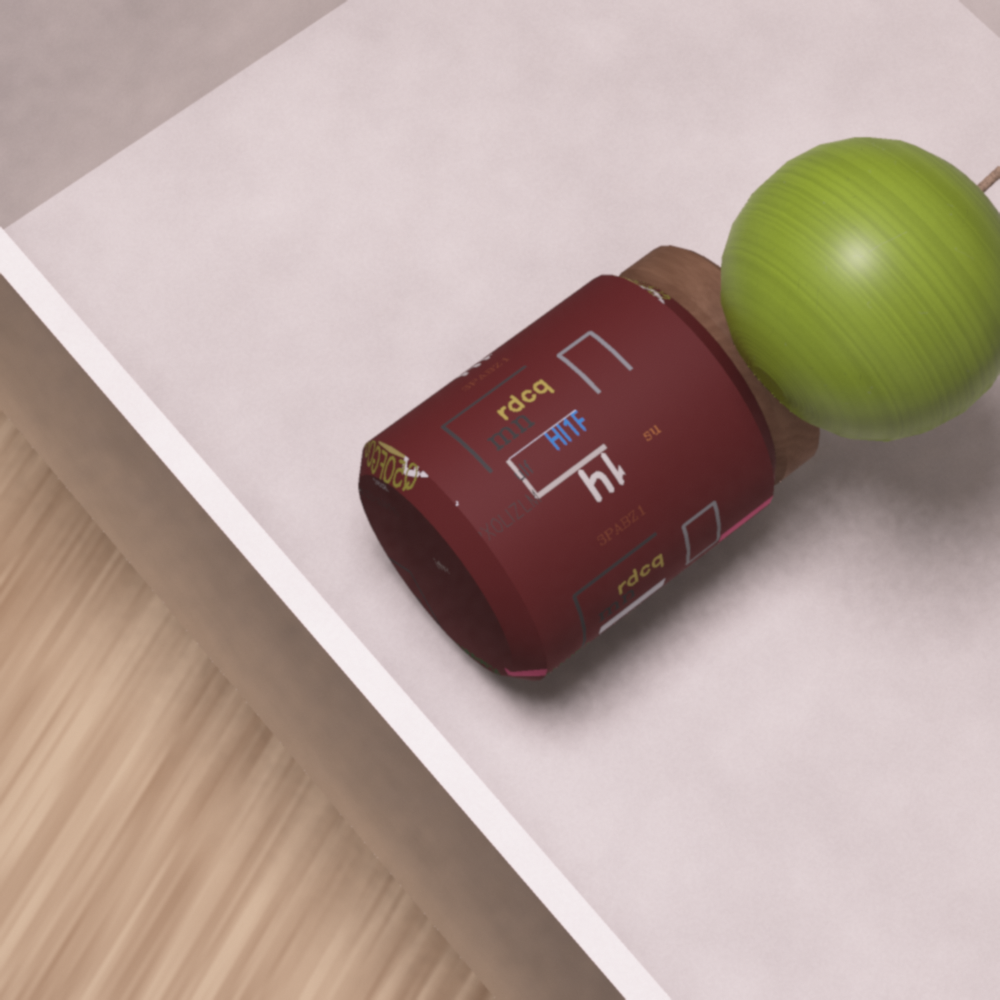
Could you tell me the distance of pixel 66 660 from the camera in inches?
28.50

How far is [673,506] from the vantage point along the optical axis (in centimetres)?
67.4

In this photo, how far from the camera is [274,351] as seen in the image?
0.760m

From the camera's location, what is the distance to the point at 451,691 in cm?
71.5

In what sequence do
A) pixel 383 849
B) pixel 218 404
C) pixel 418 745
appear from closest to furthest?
pixel 418 745 < pixel 383 849 < pixel 218 404

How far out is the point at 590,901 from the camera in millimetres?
690

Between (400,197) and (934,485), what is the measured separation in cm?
17.1

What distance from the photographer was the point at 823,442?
29.37 inches

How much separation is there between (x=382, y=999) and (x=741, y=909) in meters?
0.092

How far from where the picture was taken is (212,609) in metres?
0.676

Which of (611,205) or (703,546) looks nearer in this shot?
(703,546)

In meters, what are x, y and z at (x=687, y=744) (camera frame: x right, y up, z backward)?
(0.048, -0.063, -0.708)

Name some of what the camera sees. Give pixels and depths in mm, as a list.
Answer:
- jar [579,465]: 664 mm

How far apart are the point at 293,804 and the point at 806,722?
0.437 ft

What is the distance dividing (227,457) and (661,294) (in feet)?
0.438

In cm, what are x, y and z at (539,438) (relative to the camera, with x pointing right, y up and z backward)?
(0.9, 1.5, -66.5)

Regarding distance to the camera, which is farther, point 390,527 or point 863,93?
point 863,93

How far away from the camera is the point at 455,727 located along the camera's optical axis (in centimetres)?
71.1
